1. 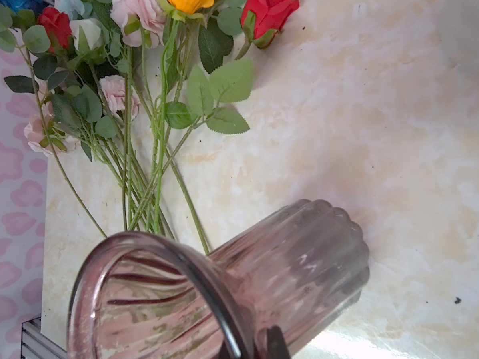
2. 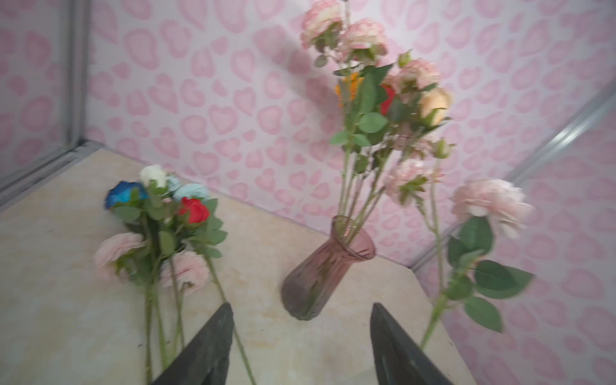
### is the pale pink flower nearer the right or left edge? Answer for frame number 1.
left

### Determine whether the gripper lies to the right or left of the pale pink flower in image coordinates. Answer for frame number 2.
right

